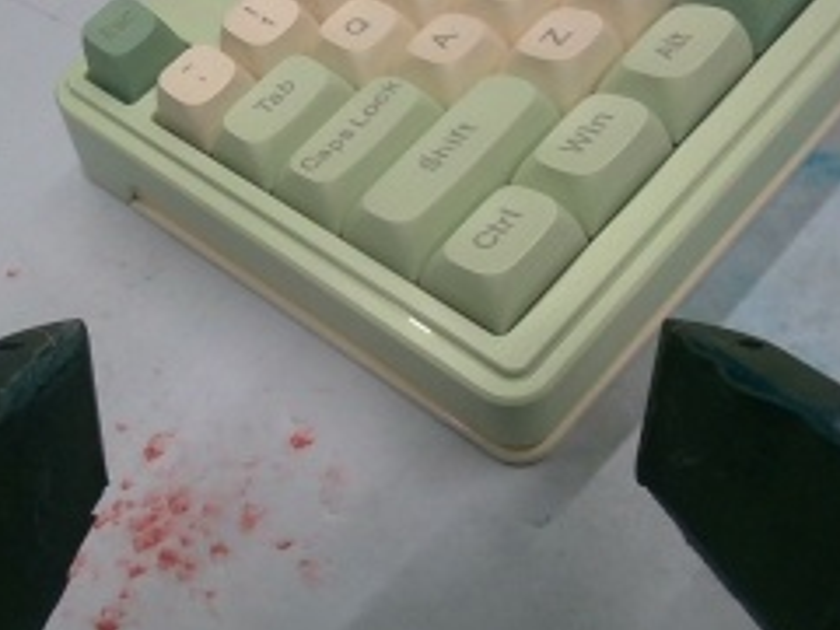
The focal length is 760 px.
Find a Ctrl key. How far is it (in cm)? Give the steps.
Location: (516, 246)
Edge pixels: (458, 309), (551, 204)
Span in the image = √((551 − 458)² + (309 − 204)²) = 140 px
Physical span ≈ 2.2 cm
Distance = focal length × physical span / span in the image = 760 × 2.2 / 140 = 11.9 cm
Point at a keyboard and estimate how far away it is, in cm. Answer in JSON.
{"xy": [470, 169], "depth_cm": 12.8}
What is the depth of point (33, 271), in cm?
19.7
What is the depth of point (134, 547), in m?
0.149
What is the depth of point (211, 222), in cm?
15.8
